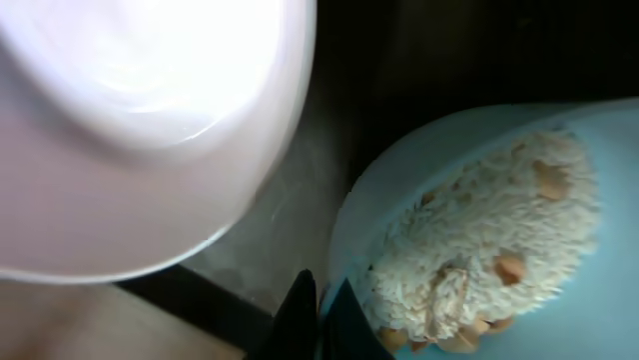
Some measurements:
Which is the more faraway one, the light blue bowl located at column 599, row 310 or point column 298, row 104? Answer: The light blue bowl located at column 599, row 310
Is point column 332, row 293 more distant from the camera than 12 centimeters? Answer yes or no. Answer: No
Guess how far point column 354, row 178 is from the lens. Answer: ~11.7 centimeters
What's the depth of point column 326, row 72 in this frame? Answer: ~10.1 centimeters
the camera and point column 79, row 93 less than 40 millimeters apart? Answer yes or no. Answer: No
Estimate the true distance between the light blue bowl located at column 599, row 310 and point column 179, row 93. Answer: ~16.5 centimeters
